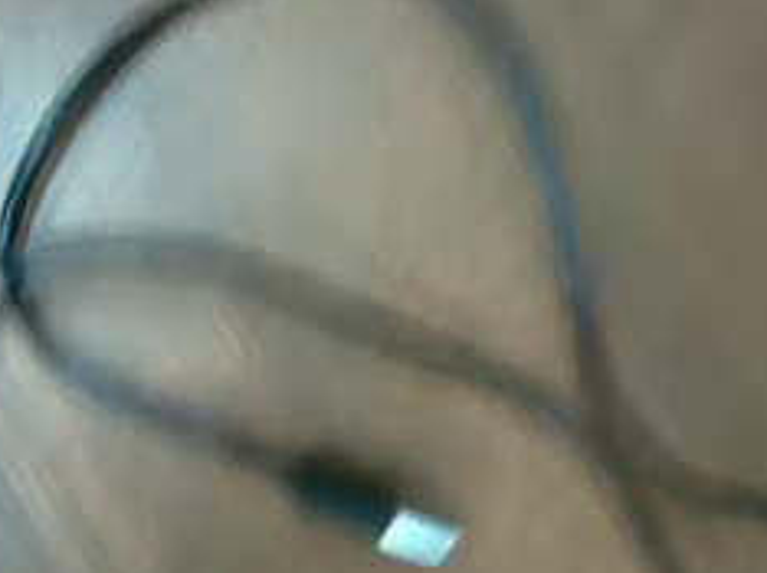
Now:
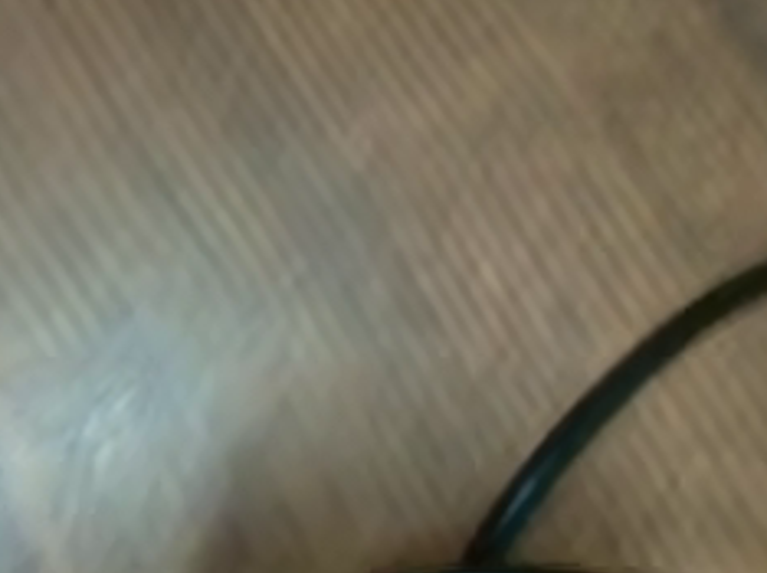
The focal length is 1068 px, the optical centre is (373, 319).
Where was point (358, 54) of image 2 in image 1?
out of view
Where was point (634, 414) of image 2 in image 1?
[208, 15]
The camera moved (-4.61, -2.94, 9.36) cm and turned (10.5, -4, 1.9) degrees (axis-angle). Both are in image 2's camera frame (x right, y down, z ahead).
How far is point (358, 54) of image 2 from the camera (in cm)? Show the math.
Same point in image 1: out of view, so can't triangulate
Depth ≈ 12.0 cm
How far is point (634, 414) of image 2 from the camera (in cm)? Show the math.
Same point in image 1: (208, 15)
Lens distortion: small
With the camera's turn undone = (208, 15) rotated by (-10.5, 4, -1.9) degrees = (282, 224)
Shift in x = 282 − 634 = -352 px
Pixels from centre = 282 − 373 = -91 px
Depth = (focal length × move right − pixels from centre × move ahead) ÷ shift = (1068 × (-4.61) − (-91) × 9.36) ÷ (-352) = (-4923.48 − (-851.76)) ÷ (-352) = -4071.72 ÷ (-352) = 11.6 cm
